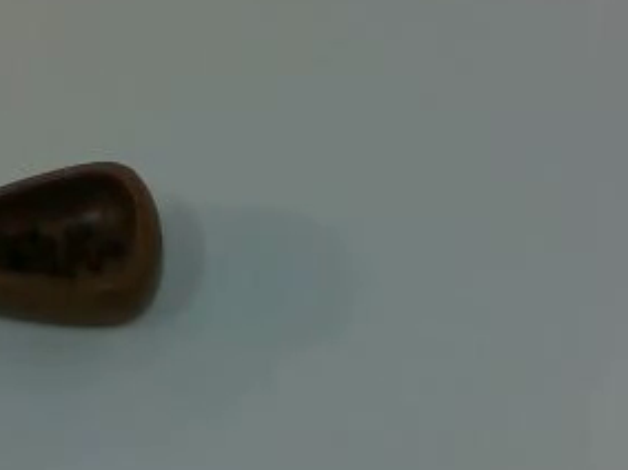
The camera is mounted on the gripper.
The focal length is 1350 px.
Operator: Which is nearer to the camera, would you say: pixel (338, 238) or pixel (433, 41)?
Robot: pixel (338, 238)
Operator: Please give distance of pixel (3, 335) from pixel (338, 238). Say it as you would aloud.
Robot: fourteen centimetres
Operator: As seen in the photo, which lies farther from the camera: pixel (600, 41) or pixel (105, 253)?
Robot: pixel (600, 41)
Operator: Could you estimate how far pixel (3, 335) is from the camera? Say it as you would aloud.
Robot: fifty-one centimetres
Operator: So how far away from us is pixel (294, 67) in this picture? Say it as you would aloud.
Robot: sixty-three centimetres
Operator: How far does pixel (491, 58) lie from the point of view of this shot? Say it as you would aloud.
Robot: sixty-three centimetres
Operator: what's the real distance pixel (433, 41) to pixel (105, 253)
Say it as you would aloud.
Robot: twenty-one centimetres
